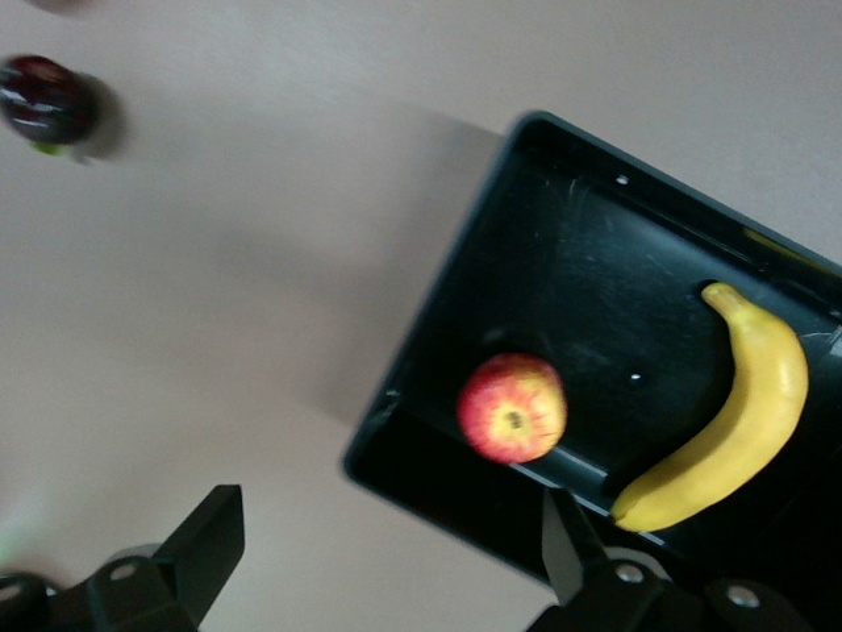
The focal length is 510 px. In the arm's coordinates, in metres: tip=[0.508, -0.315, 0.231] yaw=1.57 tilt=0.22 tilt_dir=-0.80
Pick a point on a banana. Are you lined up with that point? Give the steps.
Banana: at (758, 418)
Going straight down, the gripper lands at: (461, 328)
Gap right in the image ≈ 0.196 m
Gap up in the image ≈ -0.043 m
Image right, in the arm's axes = (cos(yaw), sin(yaw)) = (cos(1.57), sin(1.57)) = (0.001, 1.000)
Image up, in the arm's axes = (-sin(yaw), cos(yaw)) = (-1.000, 0.001)
Move = gap right × image right + gap up × image up = 0.196 × (0.001, 1.000) + (-0.043) × (-1.000, 0.001) = (0.043, 0.196) m
New position = tip + move = (0.508, -0.315) + (0.043, 0.196) = (0.551, -0.119) m
Distance to move = √(0.043² + 0.196²) = 0.201 m
Lined up (within 0.02 m)? 0.201 ≥ 0.02, so no
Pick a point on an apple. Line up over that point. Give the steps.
Apple: at (513, 402)
Going straight down, the gripper lands at: (461, 328)
Gap right in the image ≈ 0.040 m
Gap up in the image ≈ -0.030 m
Image right, in the arm's axes = (cos(yaw), sin(yaw)) = (cos(1.57), sin(1.57)) = (0.001, 1.000)
Image up, in the arm's axes = (-sin(yaw), cos(yaw)) = (-1.000, 0.001)
Move = gap right × image right + gap up × image up = 0.040 × (0.001, 1.000) + (-0.030) × (-1.000, 0.001) = (0.030, 0.040) m
New position = tip + move = (0.508, -0.315) + (0.030, 0.040) = (0.538, -0.275) m
Distance to move = √(0.030² + 0.040²) = 0.050 m
Lined up before moving (within 0.02 m)? 0.050 ≥ 0.02, so no
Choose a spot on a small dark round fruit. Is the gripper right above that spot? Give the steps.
Small dark round fruit: at (48, 104)
Going straight down, the gripper lands at: (461, 328)
Gap right in the image ≈ -0.276 m
Gap up in the image ≈ 0.167 m
Image right, in the arm's axes = (cos(yaw), sin(yaw)) = (cos(1.57), sin(1.57)) = (0.001, 1.000)
Image up, in the arm's axes = (-sin(yaw), cos(yaw)) = (-1.000, 0.001)
Move = gap right × image right + gap up × image up = -0.276 × (0.001, 1.000) + 0.167 × (-1.000, 0.001) = (-0.167, -0.276) m
New position = tip + move = (0.508, -0.315) + (-0.167, -0.276) = (0.341, -0.591) m
Distance to move = √((-0.167)² + (-0.276)²) = 0.323 m
Lined up (within 0.02 m)? 0.323 ≥ 0.02, so no
